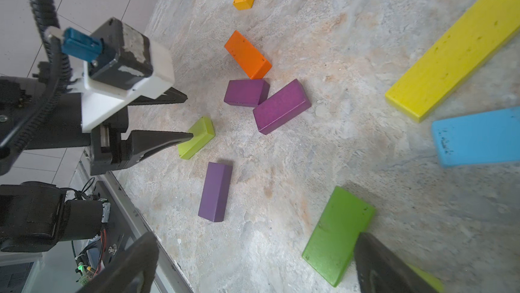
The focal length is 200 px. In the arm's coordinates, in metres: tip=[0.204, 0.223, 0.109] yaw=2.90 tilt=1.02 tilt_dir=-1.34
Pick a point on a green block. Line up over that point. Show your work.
Green block: at (335, 234)
Where the gripper would land: (322, 231)
Error right in the picture ≈ 0.009 m
Error up in the picture ≈ -0.001 m
Picture right, in the arm's axes = (cos(yaw), sin(yaw)) = (cos(2.90), sin(2.90)) = (-0.971, 0.239)
Picture up, in the arm's axes = (-sin(yaw), cos(yaw)) = (-0.239, -0.971)
Move = error right × picture right + error up × picture up = 0.009 × (-0.971, 0.239) + (-0.001) × (-0.239, -0.971) = (-0.008, 0.003) m
New position = tip + move = (0.204, 0.223) + (-0.008, 0.003) = (0.196, 0.226) m
Length of the move = √((-0.008)² + 0.003²) = 0.009 m
Lined up already (within 0.02 m)? 0.009 < 0.02, so yes
